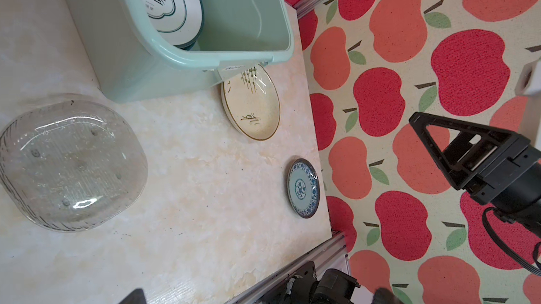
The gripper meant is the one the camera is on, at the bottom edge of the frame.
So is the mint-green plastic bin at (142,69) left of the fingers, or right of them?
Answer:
left
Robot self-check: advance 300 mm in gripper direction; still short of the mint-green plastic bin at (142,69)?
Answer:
no
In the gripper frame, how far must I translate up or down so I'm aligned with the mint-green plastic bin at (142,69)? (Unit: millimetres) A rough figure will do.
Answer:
up: 54 mm
